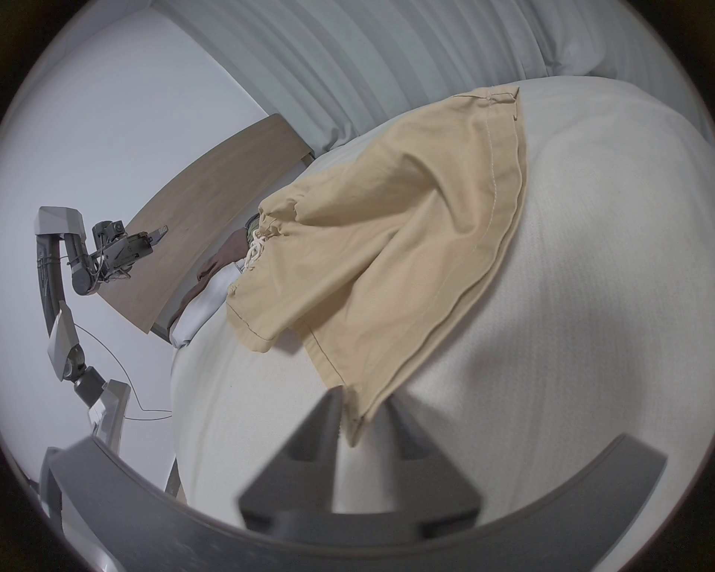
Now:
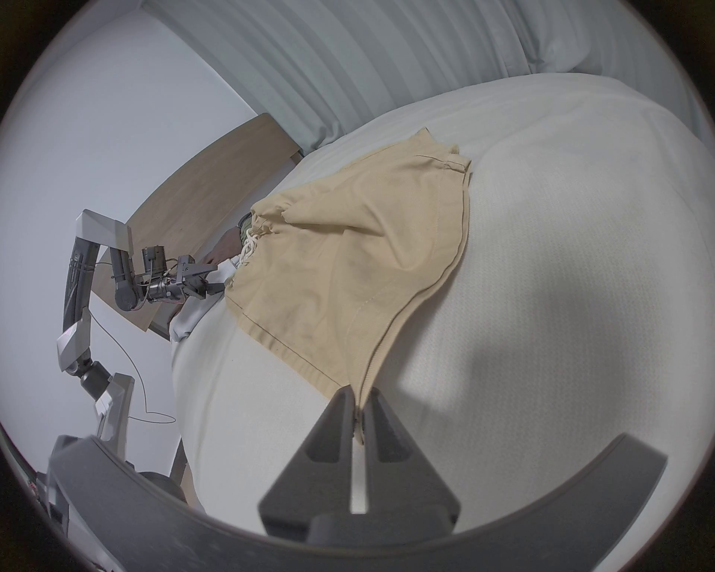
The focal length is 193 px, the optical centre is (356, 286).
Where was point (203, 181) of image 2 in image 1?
[212, 181]
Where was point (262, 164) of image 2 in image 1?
[273, 164]
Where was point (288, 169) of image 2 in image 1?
[299, 171]
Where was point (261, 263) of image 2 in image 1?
[269, 268]
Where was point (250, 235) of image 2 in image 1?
[257, 236]
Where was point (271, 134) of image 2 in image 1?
[282, 135]
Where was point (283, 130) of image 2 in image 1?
[294, 131]
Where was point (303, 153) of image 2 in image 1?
[314, 155]
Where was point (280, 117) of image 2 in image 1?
[292, 118]
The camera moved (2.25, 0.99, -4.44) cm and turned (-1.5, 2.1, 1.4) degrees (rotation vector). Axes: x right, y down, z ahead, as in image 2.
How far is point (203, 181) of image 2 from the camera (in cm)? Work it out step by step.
In image 1: (212, 181)
Lens distortion: too large to triangulate
Estimated depth: about 80.1 cm
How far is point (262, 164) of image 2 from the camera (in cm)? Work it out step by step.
In image 1: (273, 164)
Lens distortion: too large to triangulate
Estimated depth: about 104.4 cm
